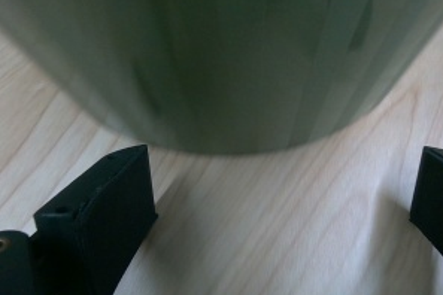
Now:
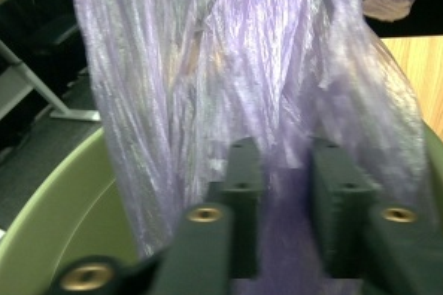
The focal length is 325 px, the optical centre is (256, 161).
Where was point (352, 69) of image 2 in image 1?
out of view
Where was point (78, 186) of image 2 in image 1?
out of view
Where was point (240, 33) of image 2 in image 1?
out of view
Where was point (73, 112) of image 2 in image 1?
out of view
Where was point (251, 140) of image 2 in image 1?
moved
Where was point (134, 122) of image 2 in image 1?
out of view
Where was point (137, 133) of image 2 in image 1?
out of view
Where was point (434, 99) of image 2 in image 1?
out of view
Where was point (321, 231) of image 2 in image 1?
on the gripper
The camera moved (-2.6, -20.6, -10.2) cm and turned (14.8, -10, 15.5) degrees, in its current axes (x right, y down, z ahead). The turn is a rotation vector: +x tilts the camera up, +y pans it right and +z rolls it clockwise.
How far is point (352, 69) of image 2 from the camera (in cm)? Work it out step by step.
Same point in image 1: out of view, so can't triangulate
Depth by eye: about 10.2 cm
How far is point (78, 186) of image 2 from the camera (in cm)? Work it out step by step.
Same point in image 1: out of view, so can't triangulate
Depth by eye: about 19.8 cm
